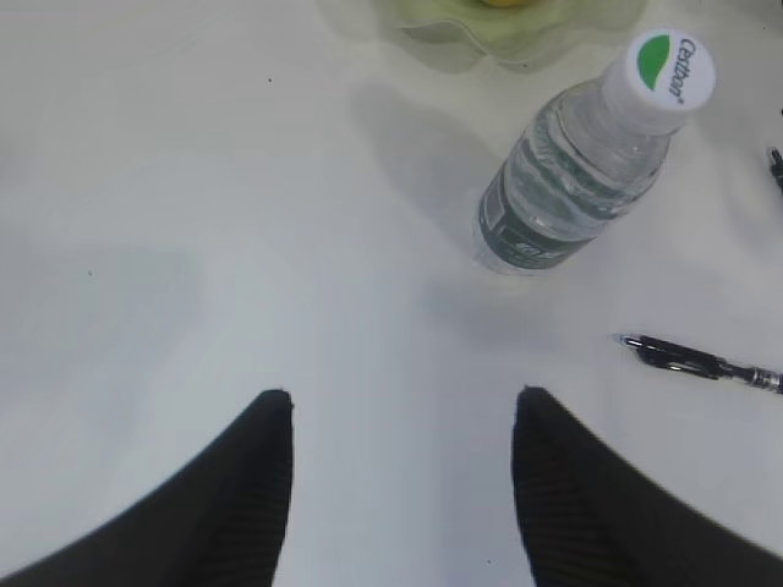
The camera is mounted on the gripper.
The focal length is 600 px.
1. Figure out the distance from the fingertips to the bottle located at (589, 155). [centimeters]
My estimate: 15.2 centimeters.
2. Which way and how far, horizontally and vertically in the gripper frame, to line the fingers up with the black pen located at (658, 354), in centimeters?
The alignment correction needed for the black pen located at (658, 354) in the tool frame is 14.9 centimeters right and 9.5 centimeters down.
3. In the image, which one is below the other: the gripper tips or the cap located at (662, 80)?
The gripper tips appear below the cap located at (662, 80) in the image.
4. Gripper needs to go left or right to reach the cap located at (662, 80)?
I'm going with right.
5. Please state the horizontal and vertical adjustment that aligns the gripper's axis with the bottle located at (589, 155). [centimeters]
In the gripper frame, pointing the fingers straight at the bottle located at (589, 155) calls for a shift of 7.2 centimeters right and 3.2 centimeters up.
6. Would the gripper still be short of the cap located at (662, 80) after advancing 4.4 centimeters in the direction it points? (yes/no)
yes
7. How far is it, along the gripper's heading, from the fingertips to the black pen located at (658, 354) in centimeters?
Around 20.8 centimeters to go.
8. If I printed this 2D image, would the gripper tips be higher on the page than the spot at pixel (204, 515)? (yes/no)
Yes.
